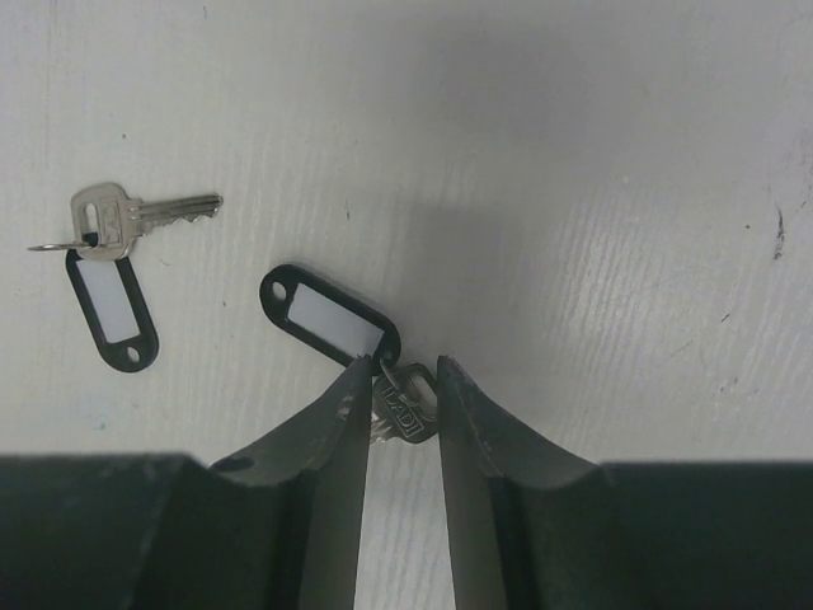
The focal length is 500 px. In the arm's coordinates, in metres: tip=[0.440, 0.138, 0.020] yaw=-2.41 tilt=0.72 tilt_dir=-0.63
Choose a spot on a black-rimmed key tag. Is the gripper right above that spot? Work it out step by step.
Black-rimmed key tag: at (302, 304)
Where the gripper would land: (406, 365)
Offset right in the image ~ -0.033 m
Offset up in the image ~ 0.019 m
Image right, in the arm's axes = (cos(yaw), sin(yaw)) = (cos(-2.41), sin(-2.41)) = (-0.744, -0.668)
Image up, in the arm's axes = (-sin(yaw), cos(yaw)) = (0.668, -0.744)
Move = offset right * image right + offset up * image up = -0.033 * (-0.744, -0.668) + 0.019 * (0.668, -0.744) = (0.037, 0.008) m
Goal = tip + move = (0.440, 0.138) + (0.037, 0.008) = (0.477, 0.146) m
Distance to move = sqrt(0.037**2 + 0.008**2) = 0.038 m
Lined up (within 0.02 m)? 0.038 >= 0.02, so no
